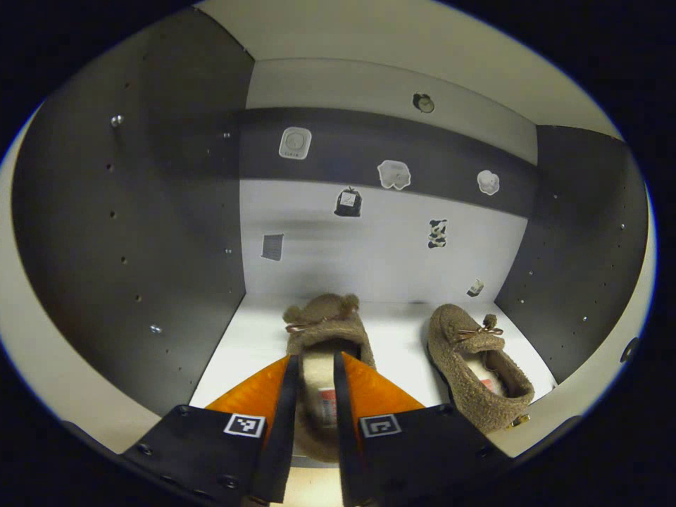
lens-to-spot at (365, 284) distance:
38.5 cm
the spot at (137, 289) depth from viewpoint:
10.7 cm
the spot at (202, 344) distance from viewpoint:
20.0 cm
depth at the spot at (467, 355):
19.6 cm
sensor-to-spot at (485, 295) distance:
39.7 cm
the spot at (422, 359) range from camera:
25.9 cm
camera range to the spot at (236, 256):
31.7 cm
